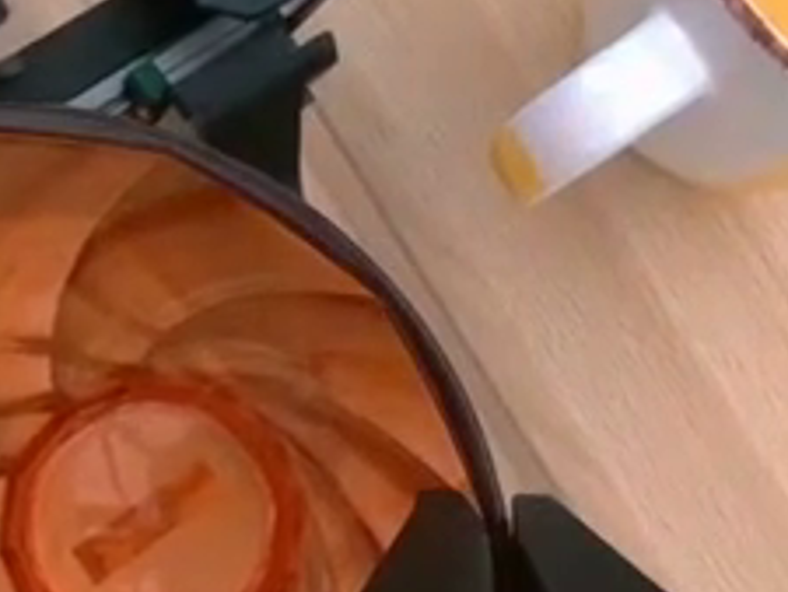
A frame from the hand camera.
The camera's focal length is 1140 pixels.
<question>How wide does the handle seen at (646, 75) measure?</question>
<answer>Approximately 1.5 centimeters</answer>
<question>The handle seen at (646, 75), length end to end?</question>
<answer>Approximately 4.1 centimeters</answer>
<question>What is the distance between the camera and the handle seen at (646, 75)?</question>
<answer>Approximately 18.4 centimeters</answer>
